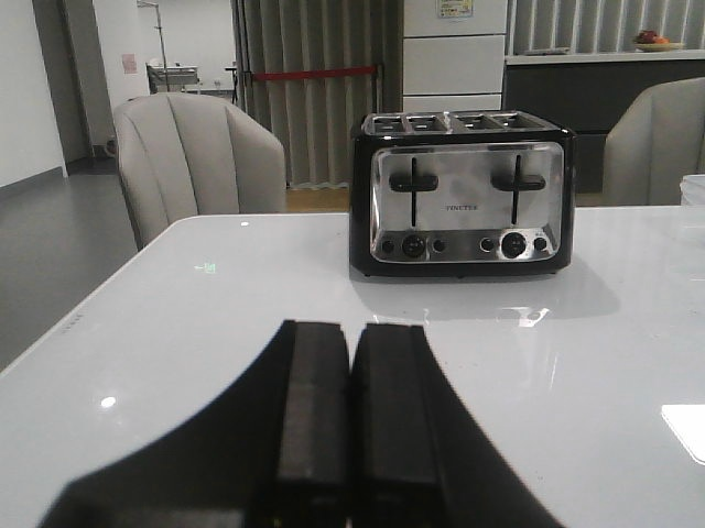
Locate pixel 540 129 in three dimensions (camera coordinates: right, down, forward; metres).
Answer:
(0.206, -0.122, 0.598)

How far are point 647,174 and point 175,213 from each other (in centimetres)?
140.9

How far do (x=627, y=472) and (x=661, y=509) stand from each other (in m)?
0.031

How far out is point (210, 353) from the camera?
50.4cm

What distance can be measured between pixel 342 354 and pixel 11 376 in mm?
487

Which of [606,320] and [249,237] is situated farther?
[249,237]

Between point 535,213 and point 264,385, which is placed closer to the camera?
point 264,385

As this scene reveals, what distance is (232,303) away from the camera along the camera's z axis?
60.8 centimetres

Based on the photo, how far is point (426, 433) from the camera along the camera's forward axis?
8.0 cm

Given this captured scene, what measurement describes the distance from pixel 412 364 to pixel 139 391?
16.27 inches

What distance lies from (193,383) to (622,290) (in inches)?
18.37

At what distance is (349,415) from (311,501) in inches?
0.70

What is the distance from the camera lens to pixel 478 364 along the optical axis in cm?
47.2

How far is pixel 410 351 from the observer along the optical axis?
10.4cm

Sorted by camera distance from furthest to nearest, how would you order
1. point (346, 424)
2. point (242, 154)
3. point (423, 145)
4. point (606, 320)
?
1. point (242, 154)
2. point (423, 145)
3. point (606, 320)
4. point (346, 424)

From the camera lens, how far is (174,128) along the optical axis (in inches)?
60.13

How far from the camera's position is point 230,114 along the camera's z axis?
64.23 inches

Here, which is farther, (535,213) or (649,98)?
(649,98)

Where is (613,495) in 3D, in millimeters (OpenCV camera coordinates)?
(159, 157, 333)

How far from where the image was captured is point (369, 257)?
63.9cm

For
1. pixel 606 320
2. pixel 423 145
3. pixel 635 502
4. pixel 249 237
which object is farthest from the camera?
pixel 249 237

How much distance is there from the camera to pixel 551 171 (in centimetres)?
60.1

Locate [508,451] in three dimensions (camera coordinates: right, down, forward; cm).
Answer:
(10.6, 14.5, 37.1)
